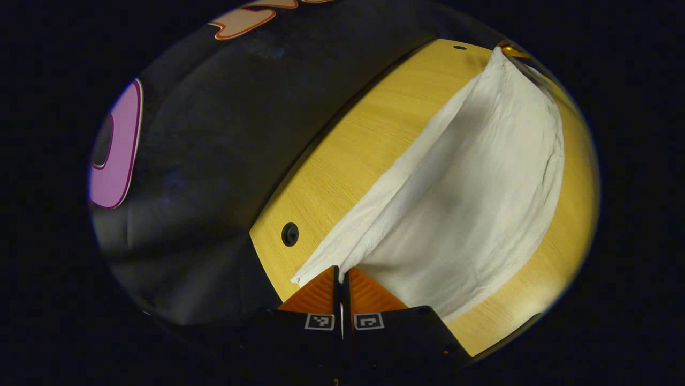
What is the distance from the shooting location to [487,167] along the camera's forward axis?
0.409 ft

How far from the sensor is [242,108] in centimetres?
16.3

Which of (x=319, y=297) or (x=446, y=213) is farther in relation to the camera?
(x=446, y=213)

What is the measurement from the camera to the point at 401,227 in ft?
0.484

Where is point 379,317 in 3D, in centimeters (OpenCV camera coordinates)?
(1.8, 6.4, 6.0)

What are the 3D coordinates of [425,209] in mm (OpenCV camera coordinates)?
(79, 14, 147)

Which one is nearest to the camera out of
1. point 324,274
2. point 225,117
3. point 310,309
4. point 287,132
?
point 310,309

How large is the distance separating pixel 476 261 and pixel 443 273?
3.5 cm

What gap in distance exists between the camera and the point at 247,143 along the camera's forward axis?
211 millimetres

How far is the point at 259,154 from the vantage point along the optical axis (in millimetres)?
239

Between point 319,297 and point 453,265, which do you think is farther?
point 453,265

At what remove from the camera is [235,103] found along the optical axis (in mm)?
151

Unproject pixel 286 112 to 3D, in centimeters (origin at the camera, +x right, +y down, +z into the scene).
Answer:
(-7.9, -13.5, 20.7)

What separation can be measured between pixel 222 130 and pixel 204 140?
30 mm

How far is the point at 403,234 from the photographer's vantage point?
0.147 m

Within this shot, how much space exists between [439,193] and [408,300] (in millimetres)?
122

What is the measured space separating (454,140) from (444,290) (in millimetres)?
168

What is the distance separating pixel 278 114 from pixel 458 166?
0.772 feet

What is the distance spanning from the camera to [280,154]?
267 mm

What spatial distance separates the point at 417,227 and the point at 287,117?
231mm

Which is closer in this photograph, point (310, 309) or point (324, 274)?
point (310, 309)

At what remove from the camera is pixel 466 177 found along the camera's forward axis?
13.7cm

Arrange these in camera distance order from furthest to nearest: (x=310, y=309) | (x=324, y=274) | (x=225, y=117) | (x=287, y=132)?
(x=287, y=132) > (x=225, y=117) > (x=324, y=274) > (x=310, y=309)
